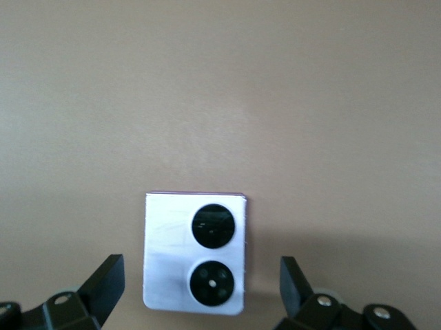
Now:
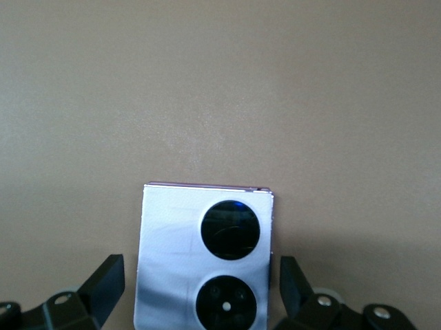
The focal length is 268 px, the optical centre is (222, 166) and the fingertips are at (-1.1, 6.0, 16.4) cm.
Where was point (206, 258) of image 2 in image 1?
[196, 248]
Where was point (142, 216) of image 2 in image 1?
[146, 218]
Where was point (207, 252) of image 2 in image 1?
[197, 243]
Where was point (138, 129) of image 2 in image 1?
[139, 149]
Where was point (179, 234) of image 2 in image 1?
[175, 230]
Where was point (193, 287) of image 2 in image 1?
[187, 269]
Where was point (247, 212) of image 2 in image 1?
[225, 212]
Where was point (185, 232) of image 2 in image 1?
[179, 229]
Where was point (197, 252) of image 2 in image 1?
[189, 244]
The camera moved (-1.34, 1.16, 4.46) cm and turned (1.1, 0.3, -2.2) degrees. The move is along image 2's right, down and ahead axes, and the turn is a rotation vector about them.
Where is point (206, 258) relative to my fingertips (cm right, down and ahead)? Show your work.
Match in image 1: (196, 248)
Lens distortion: small
With the camera's turn undone = (196, 248) rotated by (-1.1, -0.3, 2.2) degrees = (191, 253)
Shift in x = 191 − 206 = -15 px
Pixels from centre = 191 − 222 = -31 px
Depth = (focal length × move right − pixels from centre × move ahead) ÷ shift = (268 × (-1.34) − (-31) × 4.46) ÷ (-15) = (-359.12 − (-138.26)) ÷ (-15) = -220.86 ÷ (-15) = 14.7 cm
Right of the camera = (x − centre x) × depth ÷ focal length = (206 − 222) × 14.7 ÷ 268 = -0.9 cm
Down from the camera = (y − centre y) × depth ÷ focal length = (258 − 166) × 14.7 ÷ 268 = 5.0 cm
Offset = (right, down, depth) − fingertips = (-0.9, 5.0, 14.7) − (-1.1, 6.0, 16.4) = (0.2, -1.0, -1.7) cm
Would the fingertips close on that exact spot? maybe
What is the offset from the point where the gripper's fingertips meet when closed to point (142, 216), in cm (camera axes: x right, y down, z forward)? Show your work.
Match in image 1: (146, 218)
Lens distortion: small
With the camera's turn undone = (146, 218) rotated by (-1.1, -0.3, 2.2) degrees = (142, 220)
Shift in y = 220 − 216 = 4 px, too small to triangulate
Depth by eye ≈ 15.3 cm
Right of the camera = (x − centre x) × depth ÷ focal length = (142 − 222) × 15.3 ÷ 268 = -4.6 cm
Down from the camera = (y − centre y) × depth ÷ focal length = (216 − 166) × 15.3 ÷ 268 = 2.9 cm
Offset = (right, down, depth) − fingertips = (-4.6, 2.9, 15.3) − (-1.1, 6.0, 16.4) = (-3.5, -3.1, -1.1) cm
Would the fingertips close on that exact spot? no
